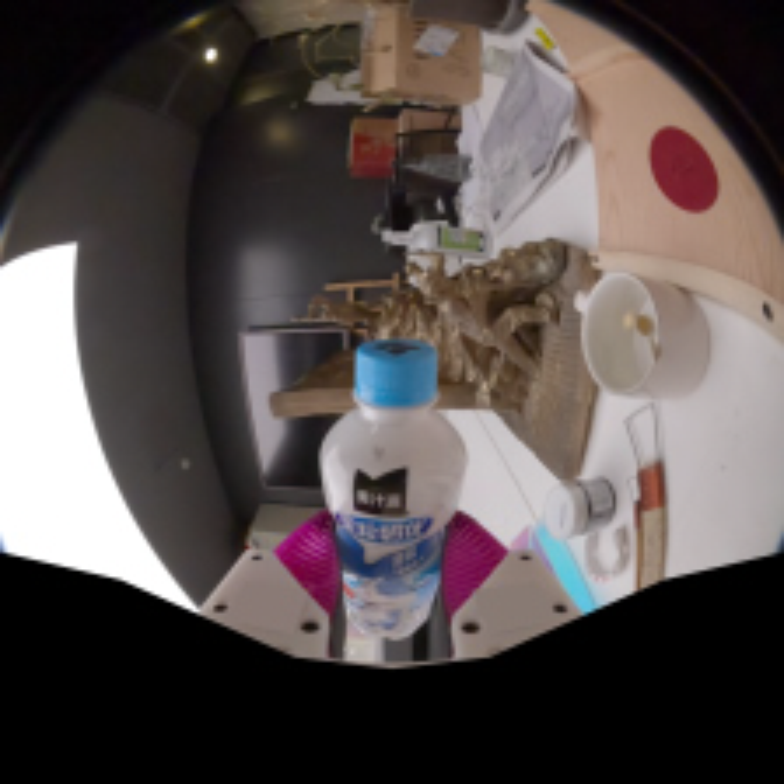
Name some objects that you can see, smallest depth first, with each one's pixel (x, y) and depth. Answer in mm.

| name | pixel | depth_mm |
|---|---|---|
| small white jar | [575, 509] | 230 |
| clear tape roll | [593, 565] | 230 |
| brown wooden sculpture | [505, 327] | 322 |
| clear plastic bag | [435, 166] | 626 |
| cardboard box | [372, 141] | 1454 |

